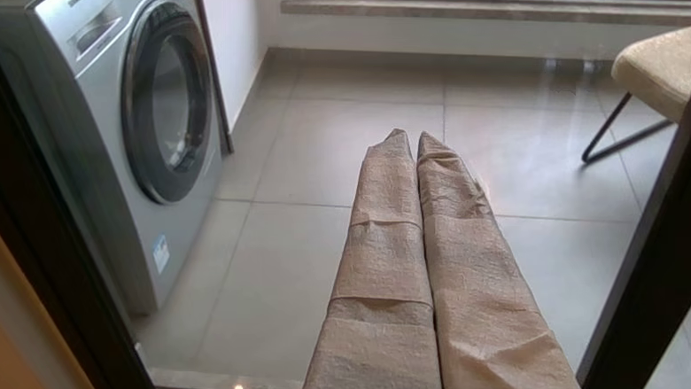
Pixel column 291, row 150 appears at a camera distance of 1.74 metres.
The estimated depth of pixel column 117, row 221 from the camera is 1.17 metres.
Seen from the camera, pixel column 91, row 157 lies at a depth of 1.07 metres.
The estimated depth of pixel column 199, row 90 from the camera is 1.43 metres.
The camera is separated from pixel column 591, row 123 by 1.70 metres.
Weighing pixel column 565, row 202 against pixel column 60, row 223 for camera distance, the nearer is pixel column 60, row 223.
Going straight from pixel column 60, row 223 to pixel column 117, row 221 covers 0.32 metres.
